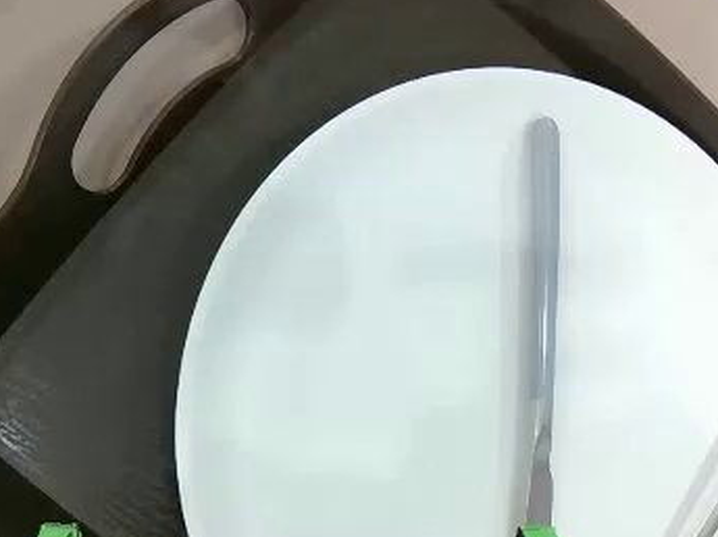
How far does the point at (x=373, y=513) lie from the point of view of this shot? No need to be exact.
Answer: 23 centimeters
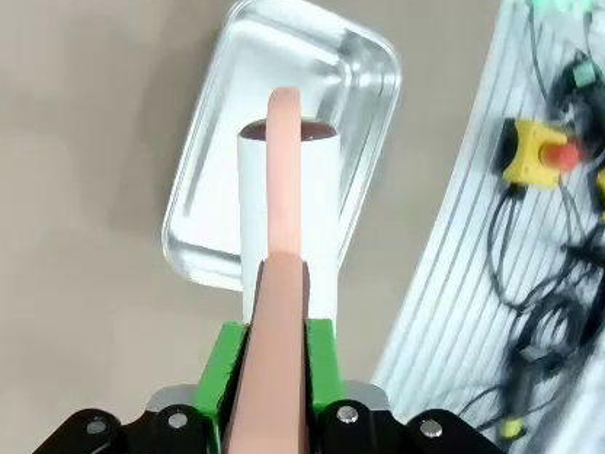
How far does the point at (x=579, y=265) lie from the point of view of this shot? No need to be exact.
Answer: 79 centimeters
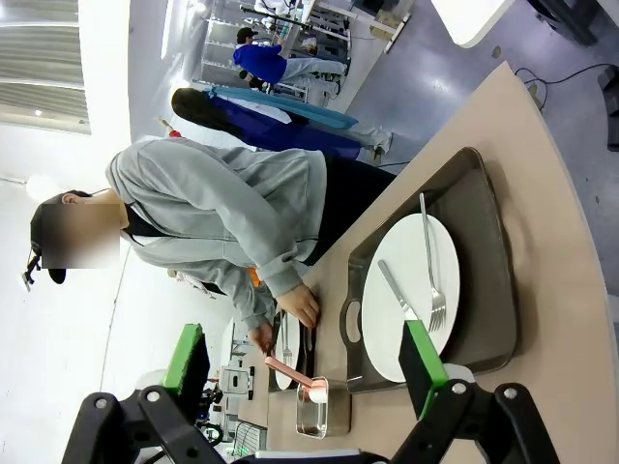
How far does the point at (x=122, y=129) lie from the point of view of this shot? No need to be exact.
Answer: 360 centimeters
